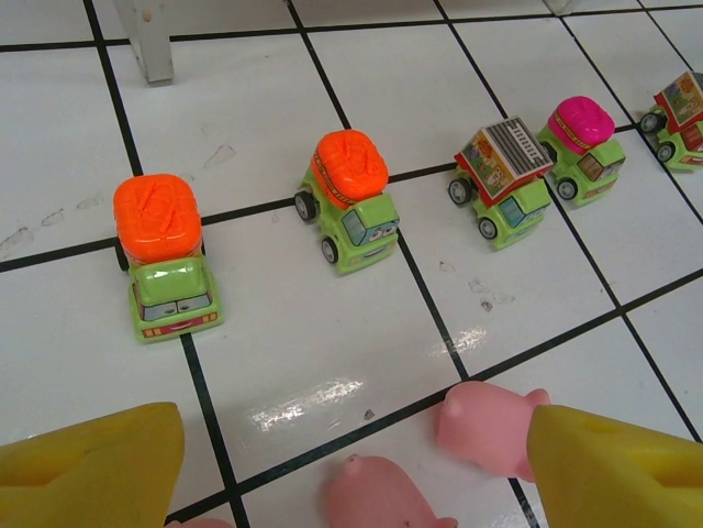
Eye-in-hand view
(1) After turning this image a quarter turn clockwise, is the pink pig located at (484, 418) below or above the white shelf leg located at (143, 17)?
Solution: below
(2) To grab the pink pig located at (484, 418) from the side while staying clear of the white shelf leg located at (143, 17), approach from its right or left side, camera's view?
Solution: right
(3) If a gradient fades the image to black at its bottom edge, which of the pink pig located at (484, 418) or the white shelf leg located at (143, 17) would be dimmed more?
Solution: the pink pig
